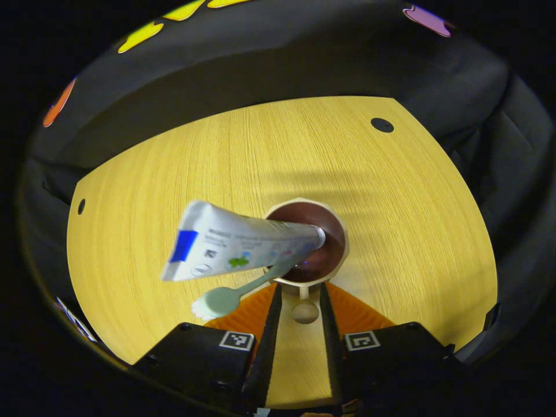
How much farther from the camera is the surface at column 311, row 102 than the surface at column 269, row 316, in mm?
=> approximately 218 millimeters
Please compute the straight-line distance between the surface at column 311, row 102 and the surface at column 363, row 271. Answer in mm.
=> approximately 353 millimeters
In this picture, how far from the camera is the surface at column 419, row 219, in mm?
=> approximately 228 millimeters
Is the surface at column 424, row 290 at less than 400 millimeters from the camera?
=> yes
